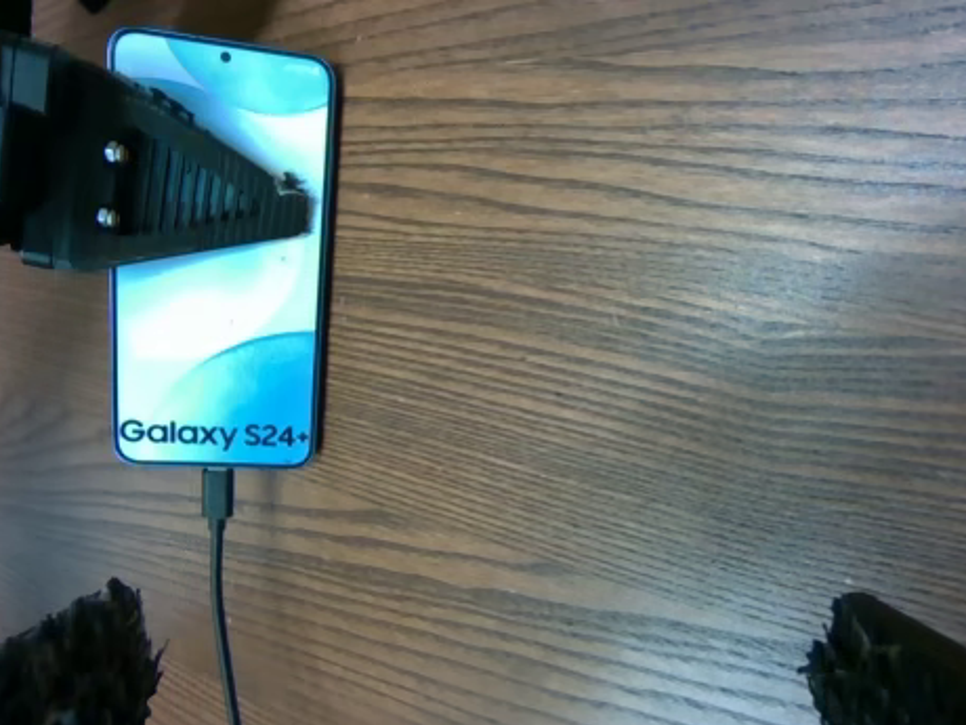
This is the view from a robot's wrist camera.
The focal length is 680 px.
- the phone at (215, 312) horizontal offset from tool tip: left: 110 mm
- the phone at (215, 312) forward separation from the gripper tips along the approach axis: 173 mm
